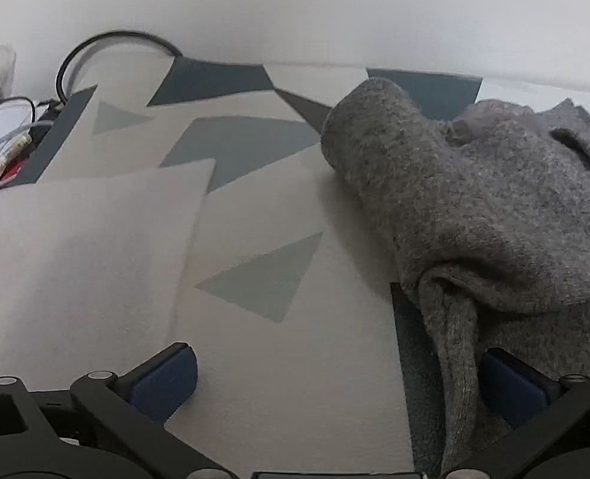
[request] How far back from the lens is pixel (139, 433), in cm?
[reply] About 7.4 centimeters
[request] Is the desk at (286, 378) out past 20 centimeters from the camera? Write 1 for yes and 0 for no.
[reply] 0
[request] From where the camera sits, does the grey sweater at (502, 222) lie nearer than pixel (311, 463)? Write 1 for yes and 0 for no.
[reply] 0
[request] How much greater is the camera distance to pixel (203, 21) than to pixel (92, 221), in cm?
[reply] About 14.3 centimeters
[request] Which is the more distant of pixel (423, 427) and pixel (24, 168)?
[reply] Pixel (24, 168)
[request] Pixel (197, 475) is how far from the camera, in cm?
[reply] About 6.3 centimeters
